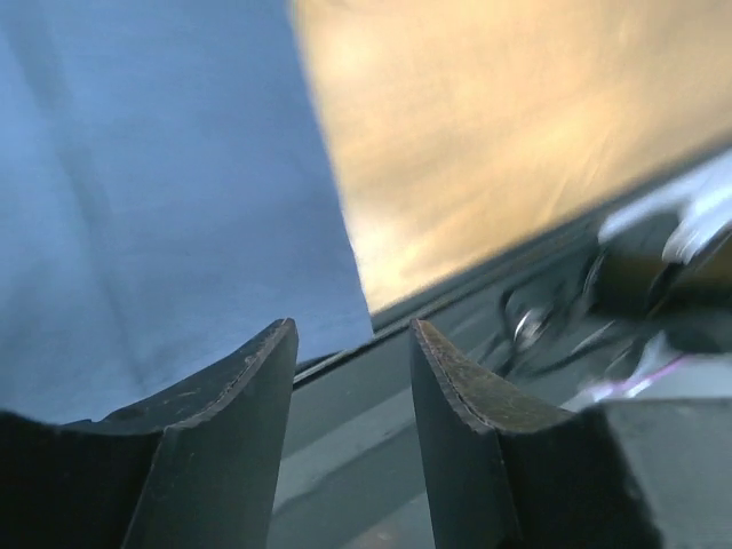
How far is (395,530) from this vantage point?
0.329 meters

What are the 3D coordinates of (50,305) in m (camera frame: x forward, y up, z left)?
(0.222, -0.012, 0.159)

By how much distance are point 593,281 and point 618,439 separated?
353 millimetres

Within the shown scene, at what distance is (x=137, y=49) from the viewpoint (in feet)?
0.720

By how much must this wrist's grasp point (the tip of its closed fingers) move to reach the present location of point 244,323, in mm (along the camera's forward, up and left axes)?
(103, -8, 65)

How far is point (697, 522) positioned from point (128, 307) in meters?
0.249

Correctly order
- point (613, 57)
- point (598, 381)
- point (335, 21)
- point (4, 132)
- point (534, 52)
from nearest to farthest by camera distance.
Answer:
point (4, 132) → point (335, 21) → point (534, 52) → point (613, 57) → point (598, 381)

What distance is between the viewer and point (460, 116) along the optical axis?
0.296m

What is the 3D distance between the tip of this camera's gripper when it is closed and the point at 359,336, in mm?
137

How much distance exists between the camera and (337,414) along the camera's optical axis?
0.296 metres

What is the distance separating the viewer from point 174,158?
23.3 centimetres

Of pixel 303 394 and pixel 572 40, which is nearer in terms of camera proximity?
pixel 303 394

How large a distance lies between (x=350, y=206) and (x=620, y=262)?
0.680 ft

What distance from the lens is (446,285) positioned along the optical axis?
0.315m

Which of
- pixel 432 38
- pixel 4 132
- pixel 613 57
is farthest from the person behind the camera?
pixel 613 57

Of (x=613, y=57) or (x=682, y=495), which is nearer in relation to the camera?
(x=682, y=495)

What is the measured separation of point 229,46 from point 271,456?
0.698ft

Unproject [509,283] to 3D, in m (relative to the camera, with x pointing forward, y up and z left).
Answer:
(0.336, -0.002, -0.105)

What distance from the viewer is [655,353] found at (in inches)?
16.41

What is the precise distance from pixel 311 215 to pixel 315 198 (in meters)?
0.010

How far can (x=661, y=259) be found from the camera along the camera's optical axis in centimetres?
29.9

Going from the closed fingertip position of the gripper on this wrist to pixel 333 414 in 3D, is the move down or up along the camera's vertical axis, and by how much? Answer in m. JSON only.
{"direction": "down", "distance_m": 0.072}

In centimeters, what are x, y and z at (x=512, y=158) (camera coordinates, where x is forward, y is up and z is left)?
(31.8, 8.7, -10.3)

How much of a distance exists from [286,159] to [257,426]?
0.596 ft

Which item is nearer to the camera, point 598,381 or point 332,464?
point 332,464

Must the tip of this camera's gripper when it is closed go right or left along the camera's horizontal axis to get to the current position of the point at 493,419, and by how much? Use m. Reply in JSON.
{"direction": "right", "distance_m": 0.025}

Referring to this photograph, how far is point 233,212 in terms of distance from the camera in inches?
9.54
